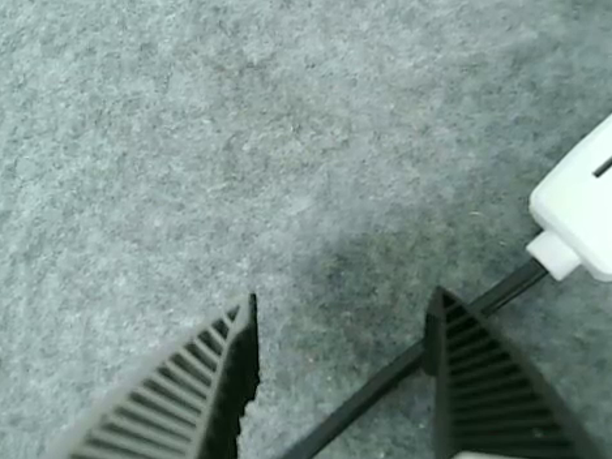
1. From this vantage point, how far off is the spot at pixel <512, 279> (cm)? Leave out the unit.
15.4
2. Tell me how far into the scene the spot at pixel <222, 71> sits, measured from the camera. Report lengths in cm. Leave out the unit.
21.0
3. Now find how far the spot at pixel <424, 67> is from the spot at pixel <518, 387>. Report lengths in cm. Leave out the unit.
11.8
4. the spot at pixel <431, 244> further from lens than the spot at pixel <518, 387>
yes
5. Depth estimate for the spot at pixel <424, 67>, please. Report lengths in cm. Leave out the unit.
18.3
